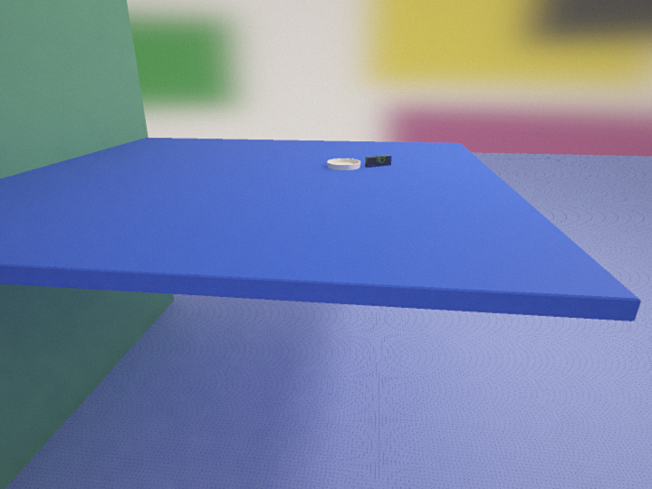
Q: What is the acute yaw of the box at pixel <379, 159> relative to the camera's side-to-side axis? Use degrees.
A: 27°.
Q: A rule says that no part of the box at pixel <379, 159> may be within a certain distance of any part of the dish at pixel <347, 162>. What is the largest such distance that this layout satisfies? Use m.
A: 0.012m.
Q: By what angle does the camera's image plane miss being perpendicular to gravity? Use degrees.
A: 68°.
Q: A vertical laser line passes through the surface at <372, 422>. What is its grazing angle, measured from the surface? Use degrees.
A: 90°.
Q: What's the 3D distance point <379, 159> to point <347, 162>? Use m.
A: 0.093m.
